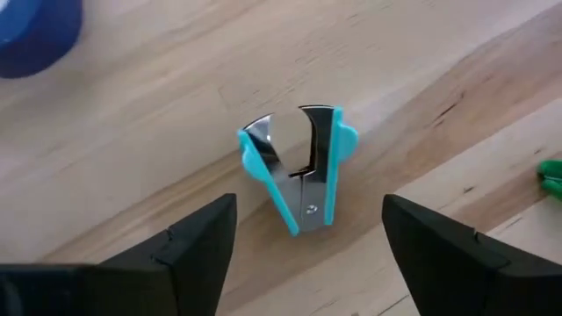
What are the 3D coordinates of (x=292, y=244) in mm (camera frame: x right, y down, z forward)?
(5, 42, 141)

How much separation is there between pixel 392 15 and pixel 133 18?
0.13 metres

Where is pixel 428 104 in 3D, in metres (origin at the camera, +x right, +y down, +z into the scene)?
(0.078, -0.030, 0.151)

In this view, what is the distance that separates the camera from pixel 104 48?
12.6 cm

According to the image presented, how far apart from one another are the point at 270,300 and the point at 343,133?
0.09m

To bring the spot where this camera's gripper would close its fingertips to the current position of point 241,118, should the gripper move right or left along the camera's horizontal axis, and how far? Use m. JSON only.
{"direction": "left", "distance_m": 0.030}

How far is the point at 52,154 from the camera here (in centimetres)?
12.4

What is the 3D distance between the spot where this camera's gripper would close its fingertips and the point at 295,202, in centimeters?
1.3

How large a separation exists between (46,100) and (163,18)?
0.06m

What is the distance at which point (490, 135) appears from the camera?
157 millimetres

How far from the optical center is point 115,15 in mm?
126

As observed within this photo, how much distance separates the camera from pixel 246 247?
0.451 ft

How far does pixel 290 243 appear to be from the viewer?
141 mm

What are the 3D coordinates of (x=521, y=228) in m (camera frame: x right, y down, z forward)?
(0.136, 0.039, 0.161)

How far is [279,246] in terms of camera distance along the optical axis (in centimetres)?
14.0

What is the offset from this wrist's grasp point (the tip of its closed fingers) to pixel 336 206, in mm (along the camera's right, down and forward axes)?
(17, 4, 34)

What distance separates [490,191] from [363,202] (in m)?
0.08

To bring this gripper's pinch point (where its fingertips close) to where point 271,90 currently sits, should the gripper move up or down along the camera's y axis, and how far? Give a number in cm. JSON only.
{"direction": "up", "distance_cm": 5.3}

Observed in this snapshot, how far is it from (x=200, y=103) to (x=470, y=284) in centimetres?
12.0

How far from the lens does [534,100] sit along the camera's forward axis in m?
0.16

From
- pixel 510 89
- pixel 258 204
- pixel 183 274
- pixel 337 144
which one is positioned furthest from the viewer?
pixel 510 89

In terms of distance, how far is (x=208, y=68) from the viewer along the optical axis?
0.13 meters

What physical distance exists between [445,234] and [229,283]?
10.2 cm

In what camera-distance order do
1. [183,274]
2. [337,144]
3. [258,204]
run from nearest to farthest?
1. [183,274]
2. [337,144]
3. [258,204]

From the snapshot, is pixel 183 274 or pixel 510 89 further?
pixel 510 89

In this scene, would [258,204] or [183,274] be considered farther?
[258,204]

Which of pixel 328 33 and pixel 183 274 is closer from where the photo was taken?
pixel 183 274
